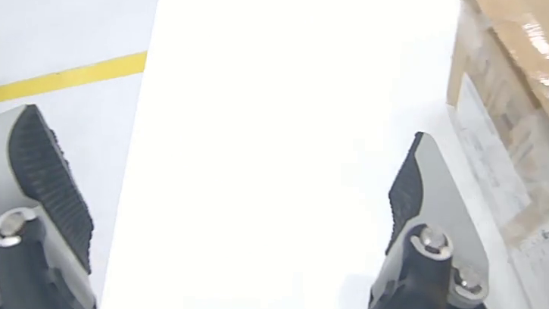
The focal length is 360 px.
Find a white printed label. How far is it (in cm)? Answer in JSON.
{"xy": [507, 196], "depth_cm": 24.8}
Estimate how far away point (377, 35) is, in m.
0.41
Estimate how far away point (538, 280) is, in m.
0.23
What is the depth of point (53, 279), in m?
0.07
